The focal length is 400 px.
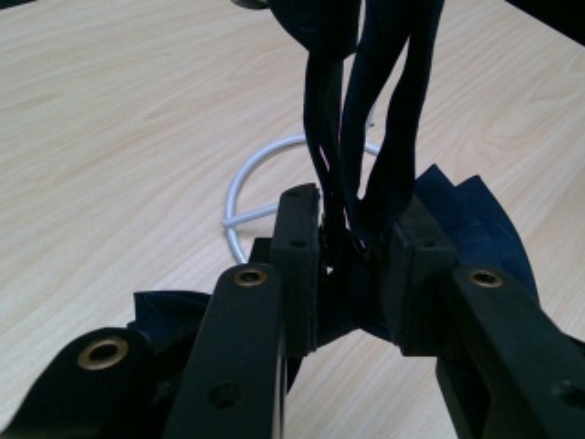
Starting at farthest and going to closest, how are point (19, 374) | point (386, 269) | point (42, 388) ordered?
1. point (19, 374)
2. point (386, 269)
3. point (42, 388)

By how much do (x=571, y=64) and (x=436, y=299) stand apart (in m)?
0.439

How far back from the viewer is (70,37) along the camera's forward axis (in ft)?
1.069

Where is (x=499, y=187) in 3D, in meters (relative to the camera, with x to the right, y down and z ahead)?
(0.154, -0.024, 0.284)

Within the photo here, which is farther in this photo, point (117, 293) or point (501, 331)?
point (117, 293)

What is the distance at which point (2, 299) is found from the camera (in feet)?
0.689

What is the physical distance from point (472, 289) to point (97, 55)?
13.33 inches

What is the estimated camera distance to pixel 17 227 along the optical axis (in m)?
0.232

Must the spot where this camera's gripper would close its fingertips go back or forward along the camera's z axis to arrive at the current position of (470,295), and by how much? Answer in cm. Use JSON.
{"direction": "back", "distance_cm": 4.3}

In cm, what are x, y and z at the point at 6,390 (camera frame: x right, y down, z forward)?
(-13.0, 7.8, 18.8)

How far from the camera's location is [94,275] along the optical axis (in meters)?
0.221

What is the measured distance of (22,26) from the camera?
0.327 metres

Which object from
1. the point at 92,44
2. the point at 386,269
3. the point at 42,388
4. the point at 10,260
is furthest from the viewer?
the point at 92,44

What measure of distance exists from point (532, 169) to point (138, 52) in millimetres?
327

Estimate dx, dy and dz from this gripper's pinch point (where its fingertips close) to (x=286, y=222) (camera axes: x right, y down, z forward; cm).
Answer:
(-1.9, -0.1, -1.8)

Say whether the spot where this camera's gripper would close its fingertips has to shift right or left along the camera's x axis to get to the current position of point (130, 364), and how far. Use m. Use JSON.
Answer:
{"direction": "left", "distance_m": 0.040}

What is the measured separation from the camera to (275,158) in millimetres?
279

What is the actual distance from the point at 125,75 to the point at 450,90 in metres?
0.268

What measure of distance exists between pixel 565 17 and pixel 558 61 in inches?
6.29

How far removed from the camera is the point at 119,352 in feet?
0.200

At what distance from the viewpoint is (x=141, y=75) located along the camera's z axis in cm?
31.0

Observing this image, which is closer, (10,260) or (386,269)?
(386,269)

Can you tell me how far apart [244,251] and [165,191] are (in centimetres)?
6.6

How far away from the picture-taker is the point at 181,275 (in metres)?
0.226

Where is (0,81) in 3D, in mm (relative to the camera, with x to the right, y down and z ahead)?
(-205, -97, 292)

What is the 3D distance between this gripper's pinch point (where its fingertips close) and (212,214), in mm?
153

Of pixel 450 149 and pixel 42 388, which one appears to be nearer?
pixel 42 388
